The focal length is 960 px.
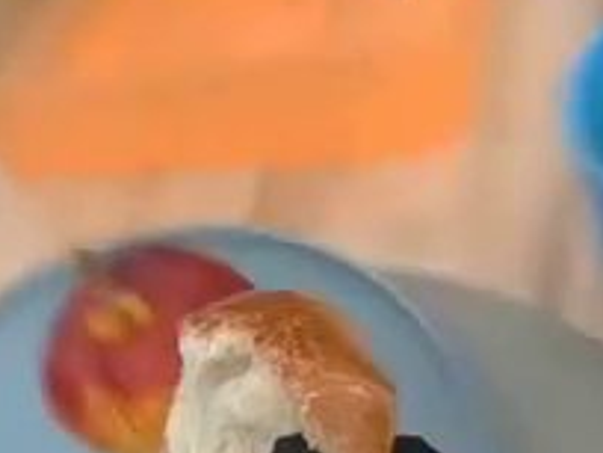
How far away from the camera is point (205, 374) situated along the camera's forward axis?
5.11 inches

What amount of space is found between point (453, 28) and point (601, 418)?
0.534 feet

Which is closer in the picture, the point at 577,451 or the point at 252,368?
the point at 252,368

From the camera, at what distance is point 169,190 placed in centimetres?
45.0

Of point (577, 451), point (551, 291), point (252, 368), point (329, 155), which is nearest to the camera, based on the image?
point (252, 368)

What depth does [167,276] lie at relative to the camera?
0.302 meters

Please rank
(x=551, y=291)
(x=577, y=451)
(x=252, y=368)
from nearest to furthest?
(x=252, y=368) → (x=577, y=451) → (x=551, y=291)

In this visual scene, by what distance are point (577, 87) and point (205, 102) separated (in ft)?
0.627

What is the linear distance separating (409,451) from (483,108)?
0.332m

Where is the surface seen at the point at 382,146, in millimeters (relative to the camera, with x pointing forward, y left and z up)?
(416, -34, 33)

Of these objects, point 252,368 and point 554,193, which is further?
point 554,193

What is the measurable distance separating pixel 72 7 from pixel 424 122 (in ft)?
0.729

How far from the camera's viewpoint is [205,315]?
5.40 inches

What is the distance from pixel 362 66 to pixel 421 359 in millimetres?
122

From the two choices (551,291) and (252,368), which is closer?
(252,368)

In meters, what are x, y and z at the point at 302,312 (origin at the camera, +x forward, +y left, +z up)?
(0.132, 0.000, -0.012)

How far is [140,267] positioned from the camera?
307mm

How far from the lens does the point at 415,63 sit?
0.383m

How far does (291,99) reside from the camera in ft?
1.343

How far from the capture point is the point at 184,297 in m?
0.294

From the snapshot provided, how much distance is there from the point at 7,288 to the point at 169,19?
176 millimetres

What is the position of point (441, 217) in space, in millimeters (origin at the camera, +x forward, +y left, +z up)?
(388, -56, 3)

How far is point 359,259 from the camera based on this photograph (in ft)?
1.265
